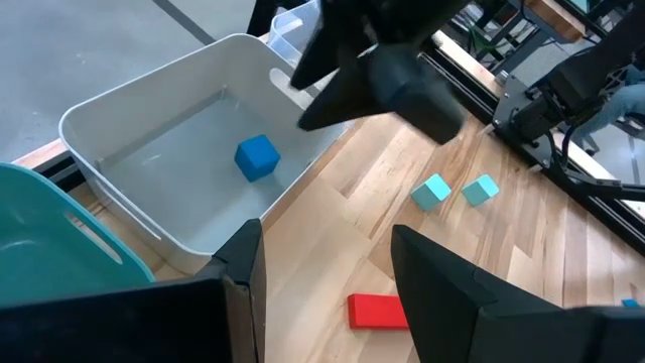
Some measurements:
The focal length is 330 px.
the red block located at x=377, y=313 depth estimate: 29.8 cm
grip width for the rounded blue block located at x=256, y=154: 3.8 cm
range to the teal bin located at x=56, y=265: 22.6 cm
estimated depth of the teal cube located at x=433, y=191: 38.7 cm
camera-to-rounded blue block located at x=256, y=154 distance: 30.5 cm
